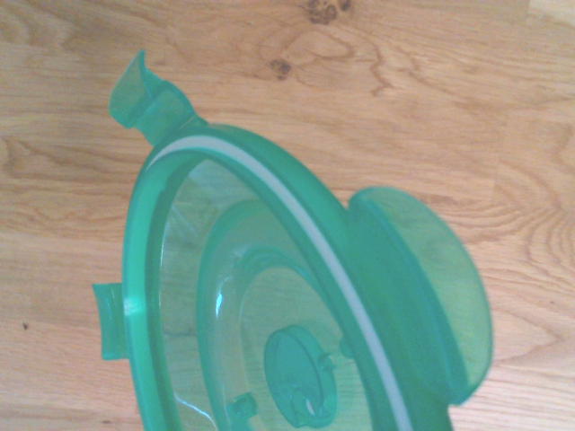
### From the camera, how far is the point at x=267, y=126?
about 31.9cm

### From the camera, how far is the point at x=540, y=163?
about 32.6cm

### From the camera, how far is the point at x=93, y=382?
about 33.7cm

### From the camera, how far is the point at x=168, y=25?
about 31.1cm

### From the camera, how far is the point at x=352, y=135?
about 32.3cm

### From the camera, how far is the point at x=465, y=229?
about 33.6cm

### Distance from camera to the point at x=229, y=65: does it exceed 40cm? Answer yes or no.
no

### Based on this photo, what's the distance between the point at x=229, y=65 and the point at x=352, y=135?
about 8.2cm

